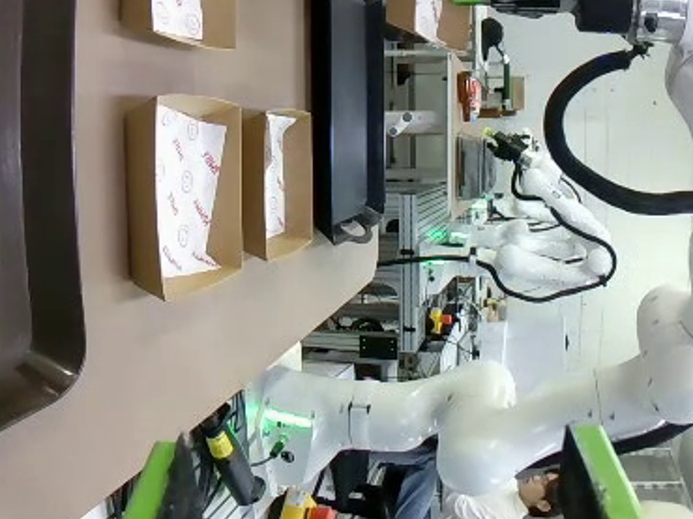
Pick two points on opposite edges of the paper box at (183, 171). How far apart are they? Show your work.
Physical size ≈ 15.8 cm
Opposite edges: (183, 96), (183, 295)
Apparent size = 295 - 96 = 199 px
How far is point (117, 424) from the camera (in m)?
0.442
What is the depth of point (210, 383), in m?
0.580
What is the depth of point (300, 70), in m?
0.784
